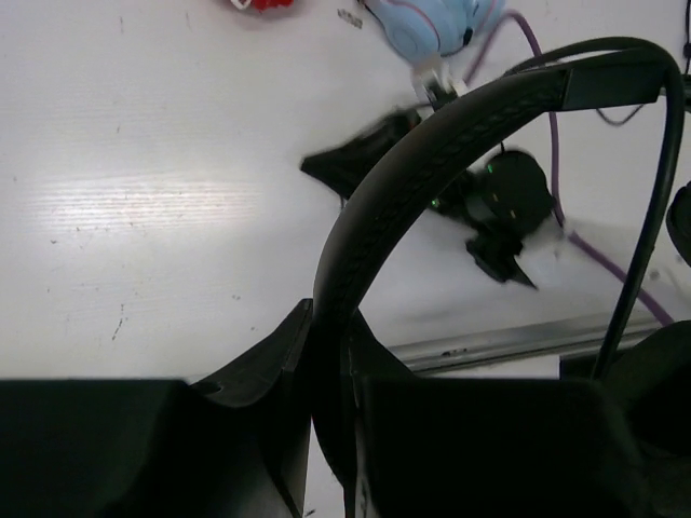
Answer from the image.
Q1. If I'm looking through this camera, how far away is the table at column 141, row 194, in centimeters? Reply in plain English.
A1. The camera is separated from the table at column 141, row 194 by 44.0 cm.

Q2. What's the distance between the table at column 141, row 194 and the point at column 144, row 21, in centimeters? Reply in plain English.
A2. The actual distance between the table at column 141, row 194 and the point at column 144, row 21 is close to 17.5 cm.

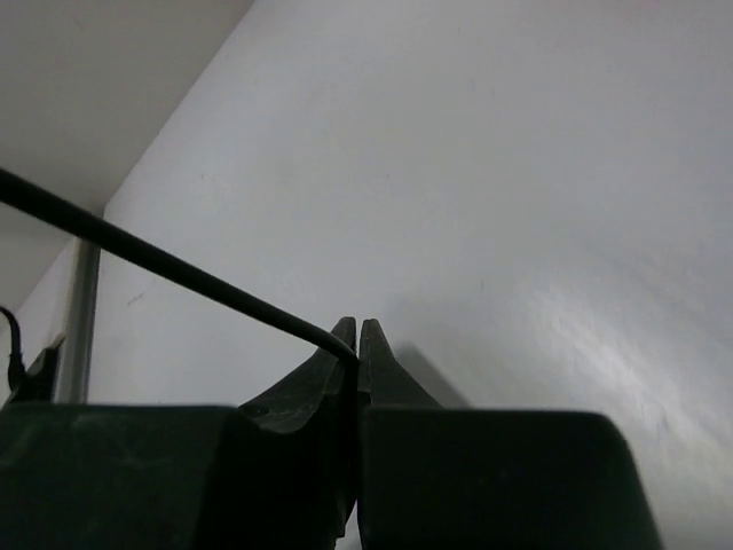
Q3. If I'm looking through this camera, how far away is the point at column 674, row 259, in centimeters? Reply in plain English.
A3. The camera is separated from the point at column 674, row 259 by 10.9 cm.

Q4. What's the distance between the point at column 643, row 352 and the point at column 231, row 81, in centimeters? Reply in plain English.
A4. The actual distance between the point at column 643, row 352 and the point at column 231, row 81 is close to 41.9 cm.

